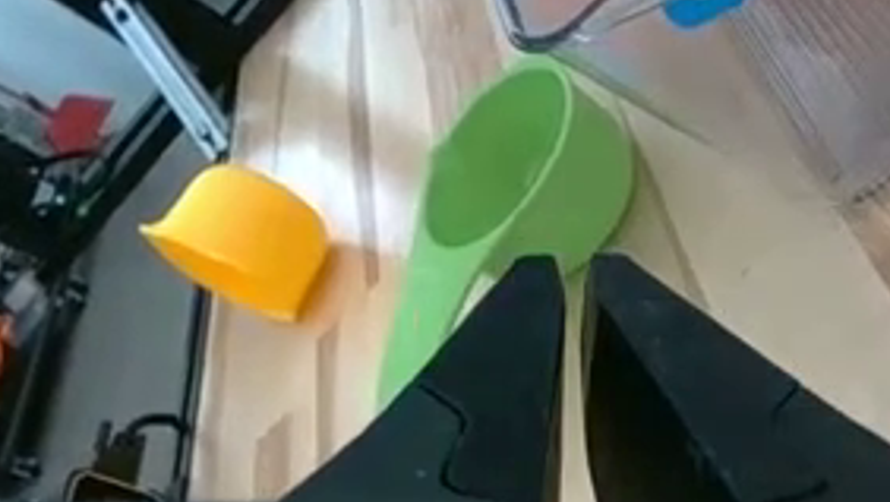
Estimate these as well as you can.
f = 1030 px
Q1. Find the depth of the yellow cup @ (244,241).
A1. 449 mm.

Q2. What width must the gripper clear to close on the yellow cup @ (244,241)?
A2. 71 mm.

